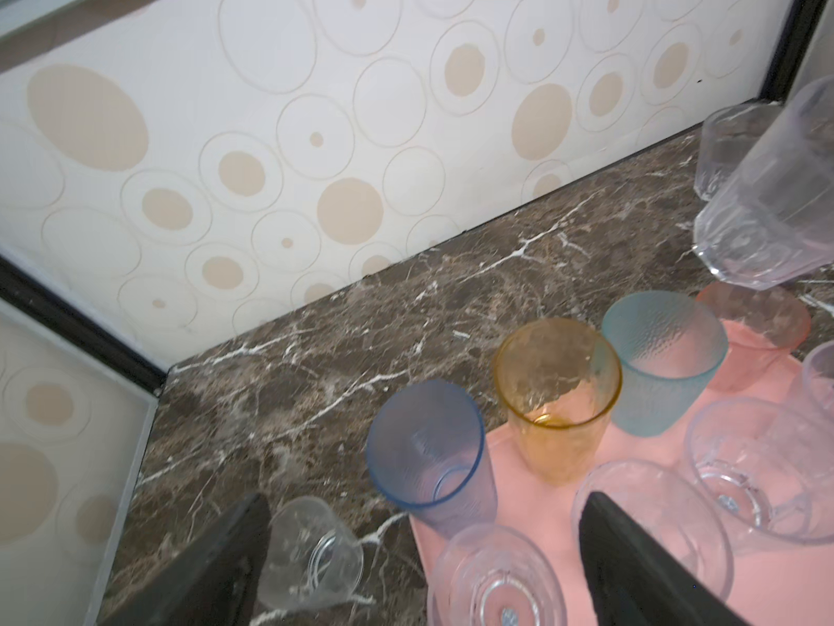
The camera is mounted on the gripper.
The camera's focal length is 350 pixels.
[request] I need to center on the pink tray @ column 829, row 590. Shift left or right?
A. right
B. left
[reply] A
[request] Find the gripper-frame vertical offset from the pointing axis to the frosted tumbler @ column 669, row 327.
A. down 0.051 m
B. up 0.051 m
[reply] A
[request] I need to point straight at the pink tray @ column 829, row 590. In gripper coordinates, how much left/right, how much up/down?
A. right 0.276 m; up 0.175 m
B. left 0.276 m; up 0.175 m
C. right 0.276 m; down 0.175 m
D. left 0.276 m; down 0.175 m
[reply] C
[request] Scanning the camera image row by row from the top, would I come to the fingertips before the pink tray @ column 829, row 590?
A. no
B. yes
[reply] B
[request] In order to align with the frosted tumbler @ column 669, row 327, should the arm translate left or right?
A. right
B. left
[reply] A
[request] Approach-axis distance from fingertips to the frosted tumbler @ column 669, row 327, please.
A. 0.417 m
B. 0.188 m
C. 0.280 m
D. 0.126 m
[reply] B
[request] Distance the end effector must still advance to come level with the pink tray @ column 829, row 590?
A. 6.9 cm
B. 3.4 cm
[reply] A
